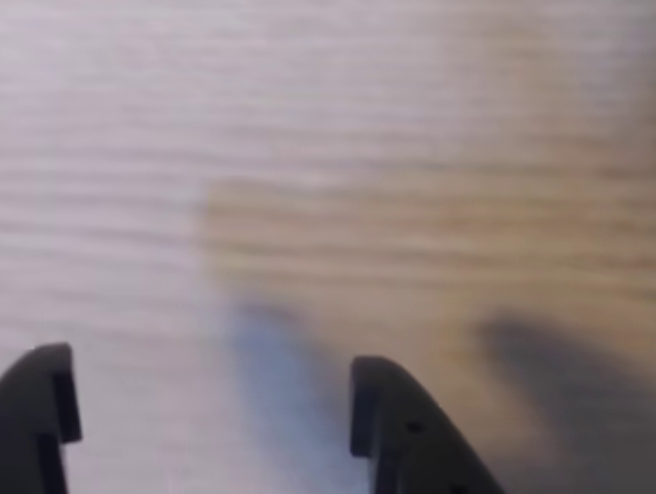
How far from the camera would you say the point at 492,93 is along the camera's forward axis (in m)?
0.162

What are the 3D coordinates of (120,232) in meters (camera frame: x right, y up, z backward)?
(-0.042, 0.003, -0.165)

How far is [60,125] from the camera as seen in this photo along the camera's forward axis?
163 millimetres

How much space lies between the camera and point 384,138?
0.537 feet

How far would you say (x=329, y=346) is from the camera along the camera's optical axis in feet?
0.542

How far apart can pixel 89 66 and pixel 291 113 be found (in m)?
0.043

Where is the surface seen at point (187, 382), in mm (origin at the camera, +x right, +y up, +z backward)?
(-29, -28, -166)

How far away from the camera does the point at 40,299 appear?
16.5 cm

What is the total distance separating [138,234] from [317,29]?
0.182 feet

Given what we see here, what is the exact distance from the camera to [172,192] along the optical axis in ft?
0.540

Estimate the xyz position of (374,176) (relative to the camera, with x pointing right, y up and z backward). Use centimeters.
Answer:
(0.9, 1.4, -16.4)

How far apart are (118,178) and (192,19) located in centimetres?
3.6

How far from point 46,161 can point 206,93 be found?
3.6cm

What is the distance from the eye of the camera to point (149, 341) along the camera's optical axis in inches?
6.51

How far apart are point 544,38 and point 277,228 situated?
0.068 metres

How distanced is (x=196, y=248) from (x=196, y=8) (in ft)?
0.163

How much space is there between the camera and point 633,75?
161mm

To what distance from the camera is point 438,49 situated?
16.3 cm
